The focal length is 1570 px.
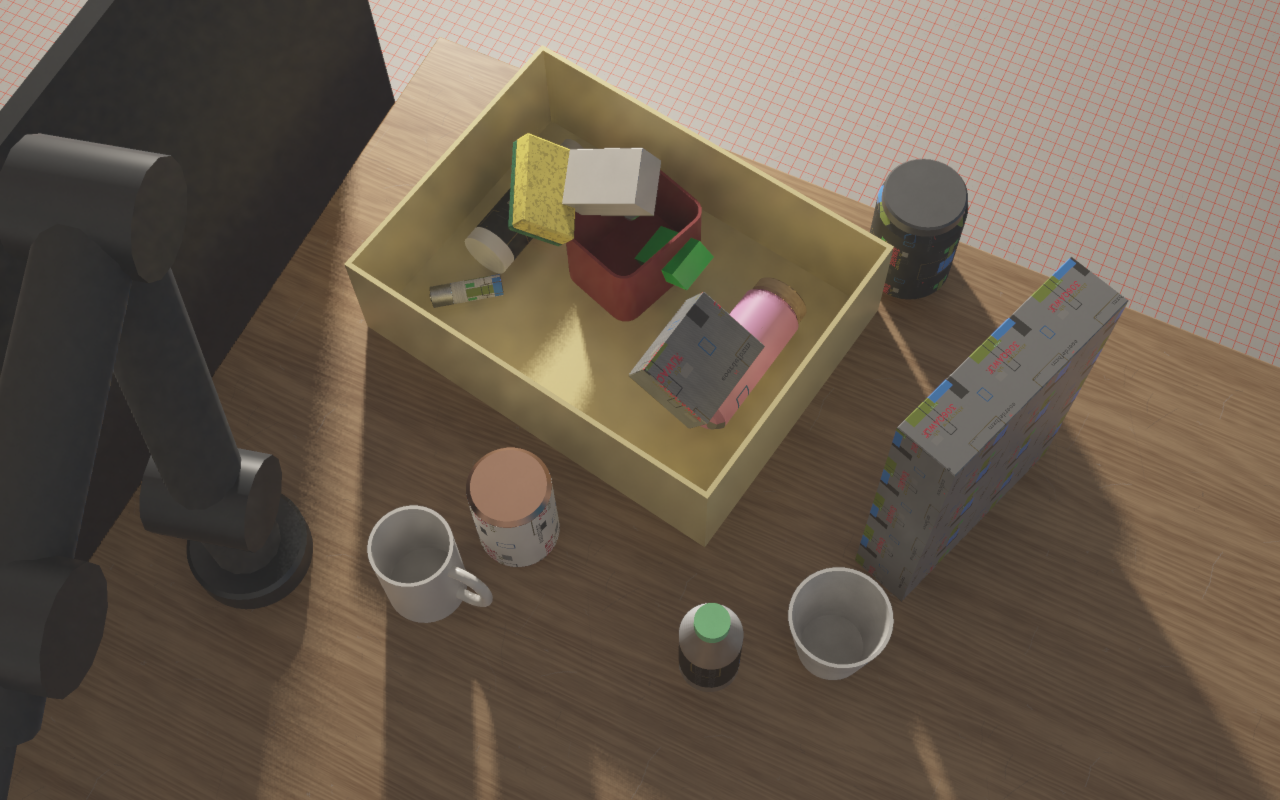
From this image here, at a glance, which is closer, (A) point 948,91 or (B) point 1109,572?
(B) point 1109,572

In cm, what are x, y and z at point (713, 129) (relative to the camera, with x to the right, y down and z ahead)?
(11.7, -42.9, 248.2)

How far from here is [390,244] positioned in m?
1.47

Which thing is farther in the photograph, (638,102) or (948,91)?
(948,91)

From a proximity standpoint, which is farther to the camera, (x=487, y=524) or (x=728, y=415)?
(x=728, y=415)

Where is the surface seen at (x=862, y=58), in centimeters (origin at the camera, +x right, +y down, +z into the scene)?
(36.0, -55.3, 253.6)

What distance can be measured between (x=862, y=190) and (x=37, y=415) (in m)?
1.69

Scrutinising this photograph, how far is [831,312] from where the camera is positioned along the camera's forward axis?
152.7cm

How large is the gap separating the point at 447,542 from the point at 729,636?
0.903 feet

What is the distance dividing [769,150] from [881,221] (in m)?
1.04

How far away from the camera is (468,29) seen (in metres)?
2.58

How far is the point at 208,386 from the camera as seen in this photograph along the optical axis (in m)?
1.17

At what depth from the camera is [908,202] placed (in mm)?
1429

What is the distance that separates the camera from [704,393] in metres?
1.38

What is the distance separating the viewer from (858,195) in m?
2.42

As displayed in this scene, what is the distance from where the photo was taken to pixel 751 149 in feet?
8.09

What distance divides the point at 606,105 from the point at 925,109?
3.574 feet

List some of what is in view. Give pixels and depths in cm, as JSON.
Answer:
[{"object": "bin", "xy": [625, 246], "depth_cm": 156.0}]
